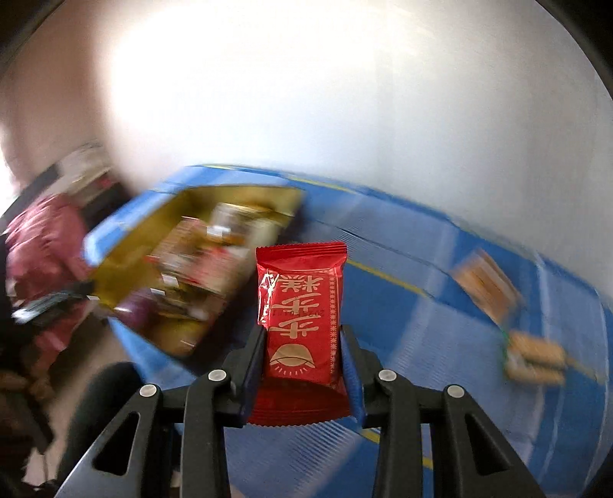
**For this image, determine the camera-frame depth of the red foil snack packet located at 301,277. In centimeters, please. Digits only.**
14.0

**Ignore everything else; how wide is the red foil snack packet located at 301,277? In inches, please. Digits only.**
1.7

